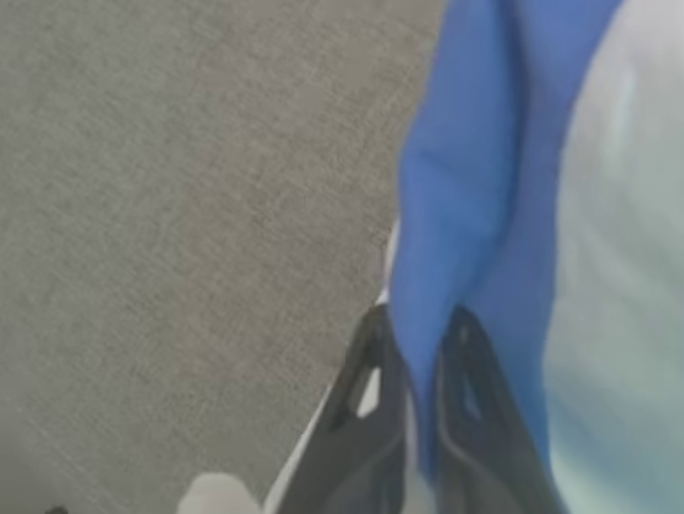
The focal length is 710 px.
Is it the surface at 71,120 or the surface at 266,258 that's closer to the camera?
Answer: surface at 266,258
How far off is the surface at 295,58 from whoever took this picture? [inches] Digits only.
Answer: 8.3
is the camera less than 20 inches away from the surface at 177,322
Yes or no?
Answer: Yes
